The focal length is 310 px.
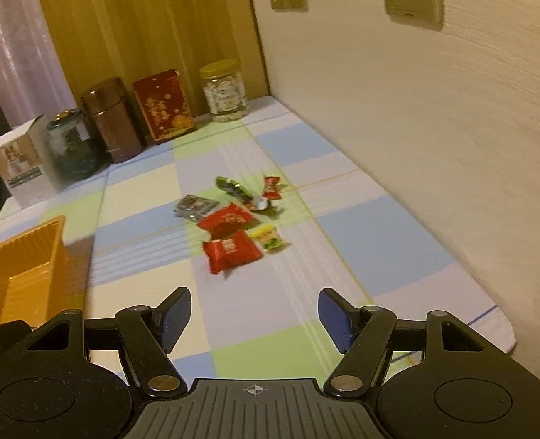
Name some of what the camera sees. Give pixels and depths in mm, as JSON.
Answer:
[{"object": "wrapped snacks", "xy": [233, 223], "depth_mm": 416}, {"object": "bench", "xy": [297, 347], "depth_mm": 288}]

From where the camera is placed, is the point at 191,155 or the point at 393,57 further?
the point at 191,155

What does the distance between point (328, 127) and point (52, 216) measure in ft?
2.017

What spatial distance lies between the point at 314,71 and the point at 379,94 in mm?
201

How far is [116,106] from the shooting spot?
2.021 feet

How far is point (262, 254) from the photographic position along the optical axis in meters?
0.390

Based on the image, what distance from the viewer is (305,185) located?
483mm

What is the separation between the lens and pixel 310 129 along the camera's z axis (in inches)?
24.55

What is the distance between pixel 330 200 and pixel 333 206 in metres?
0.015

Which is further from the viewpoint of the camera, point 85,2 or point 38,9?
point 38,9

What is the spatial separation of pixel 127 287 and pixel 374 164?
402 millimetres

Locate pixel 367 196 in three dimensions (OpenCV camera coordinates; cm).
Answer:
(14.3, -3.4, 43.9)

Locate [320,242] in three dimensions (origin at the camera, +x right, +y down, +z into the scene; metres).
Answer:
(0.064, 0.028, 0.389)

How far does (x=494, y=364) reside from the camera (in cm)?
5.6

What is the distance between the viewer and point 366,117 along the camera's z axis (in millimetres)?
426

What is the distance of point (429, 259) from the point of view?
0.334 m

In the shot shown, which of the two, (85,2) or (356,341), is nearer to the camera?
(356,341)

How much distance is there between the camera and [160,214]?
1.623ft
